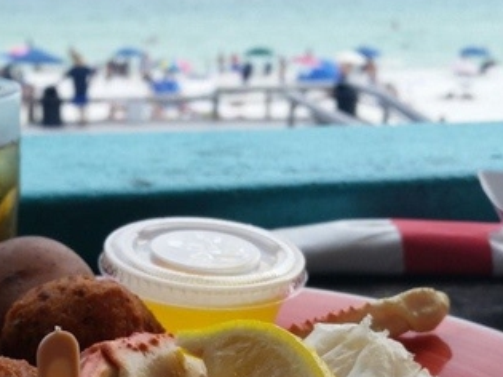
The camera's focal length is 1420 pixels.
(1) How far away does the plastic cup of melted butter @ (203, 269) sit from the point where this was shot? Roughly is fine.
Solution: 473 mm
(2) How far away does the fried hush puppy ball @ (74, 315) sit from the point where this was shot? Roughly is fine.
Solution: 418 mm
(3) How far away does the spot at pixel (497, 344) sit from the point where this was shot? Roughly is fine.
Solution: 480 mm
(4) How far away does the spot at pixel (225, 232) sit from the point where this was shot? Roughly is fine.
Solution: 509 mm
